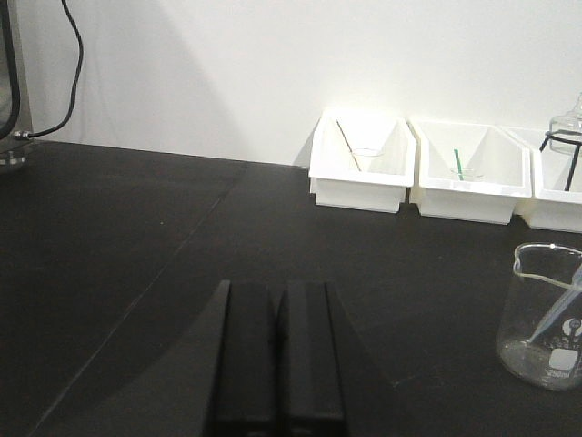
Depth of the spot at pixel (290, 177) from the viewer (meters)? 0.841 m.
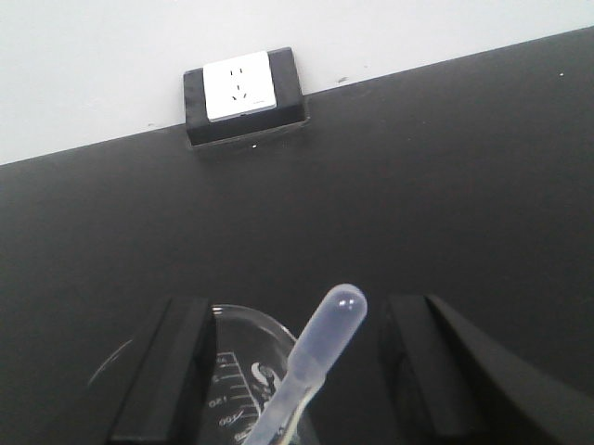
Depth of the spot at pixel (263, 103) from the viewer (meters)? 0.565 m.
